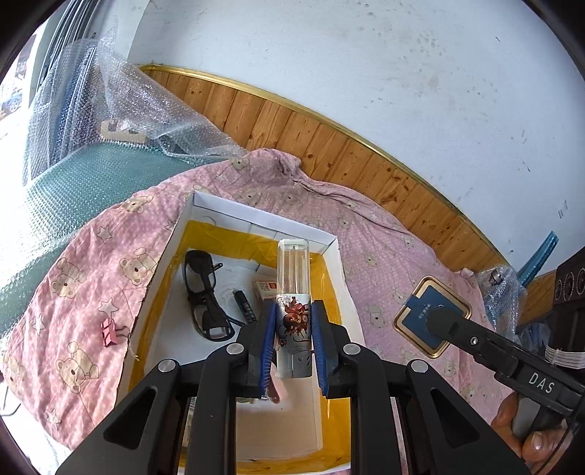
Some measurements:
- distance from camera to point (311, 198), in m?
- ~0.656 m
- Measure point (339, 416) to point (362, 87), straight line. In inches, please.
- ~28.9 in
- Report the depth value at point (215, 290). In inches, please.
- ~12.8 in
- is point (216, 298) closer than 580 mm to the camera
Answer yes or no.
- yes
